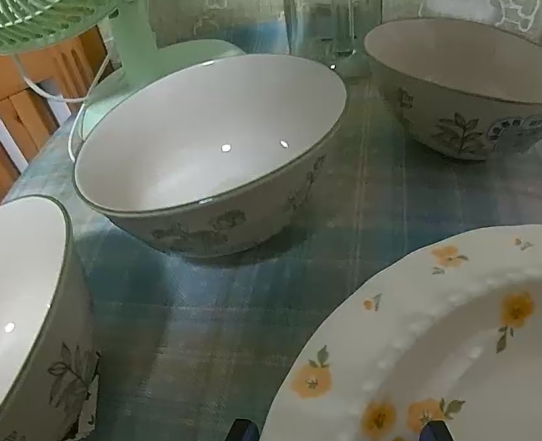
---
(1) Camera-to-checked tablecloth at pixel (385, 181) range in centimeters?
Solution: 22.1 centimeters
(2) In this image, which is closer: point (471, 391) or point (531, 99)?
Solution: point (471, 391)
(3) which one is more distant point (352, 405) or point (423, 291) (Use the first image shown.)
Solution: point (423, 291)
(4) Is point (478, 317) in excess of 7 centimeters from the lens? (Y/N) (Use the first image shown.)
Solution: Y
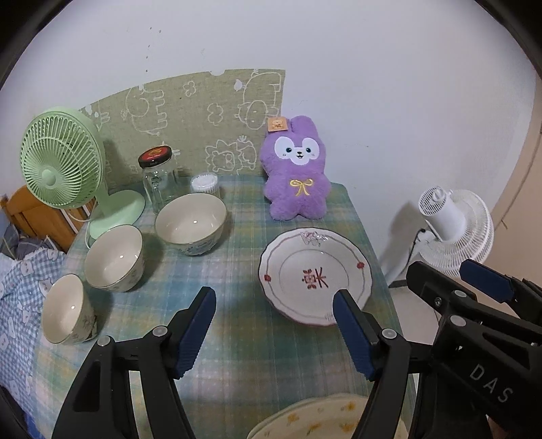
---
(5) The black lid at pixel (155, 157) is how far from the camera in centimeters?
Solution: 31.9 centimeters
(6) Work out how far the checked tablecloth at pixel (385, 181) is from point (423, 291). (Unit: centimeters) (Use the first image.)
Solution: 11.1 centimeters
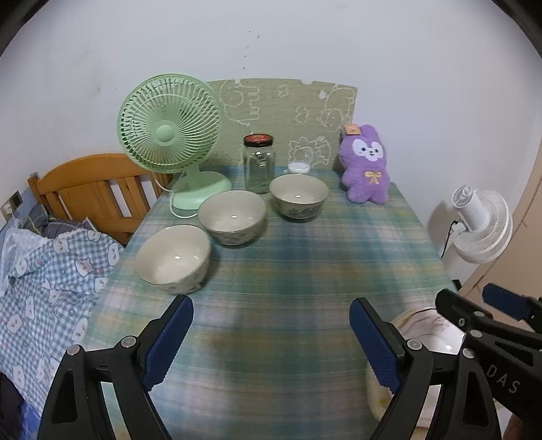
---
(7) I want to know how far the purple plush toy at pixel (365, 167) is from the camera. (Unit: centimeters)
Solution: 49.3 centimeters
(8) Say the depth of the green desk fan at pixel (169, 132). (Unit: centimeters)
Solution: 33.7 centimeters
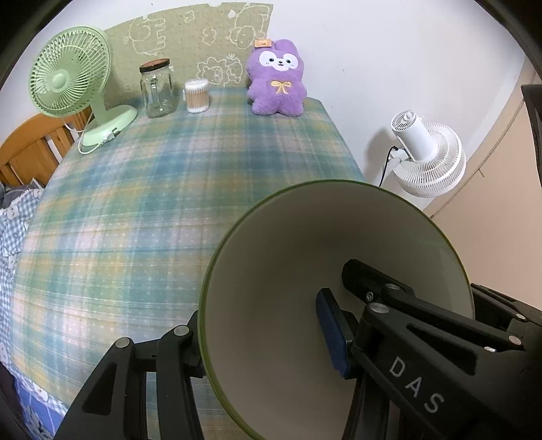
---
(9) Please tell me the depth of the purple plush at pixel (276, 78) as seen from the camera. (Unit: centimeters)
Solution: 35.2 centimeters
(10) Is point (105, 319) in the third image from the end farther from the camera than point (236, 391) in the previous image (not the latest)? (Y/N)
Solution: Y
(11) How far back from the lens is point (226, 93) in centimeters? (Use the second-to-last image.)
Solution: 50.7 centimeters
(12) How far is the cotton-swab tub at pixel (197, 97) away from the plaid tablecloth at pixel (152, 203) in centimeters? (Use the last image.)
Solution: 27.4 centimeters
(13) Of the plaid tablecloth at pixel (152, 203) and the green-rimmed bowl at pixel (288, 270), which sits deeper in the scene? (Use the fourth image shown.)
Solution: the plaid tablecloth
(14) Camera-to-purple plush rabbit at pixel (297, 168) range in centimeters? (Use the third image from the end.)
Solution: 37.1 centimeters
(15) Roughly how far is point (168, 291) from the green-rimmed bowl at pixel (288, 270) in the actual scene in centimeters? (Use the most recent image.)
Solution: 16.6 centimeters
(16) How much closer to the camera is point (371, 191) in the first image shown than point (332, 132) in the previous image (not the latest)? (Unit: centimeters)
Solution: 34.8 centimeters
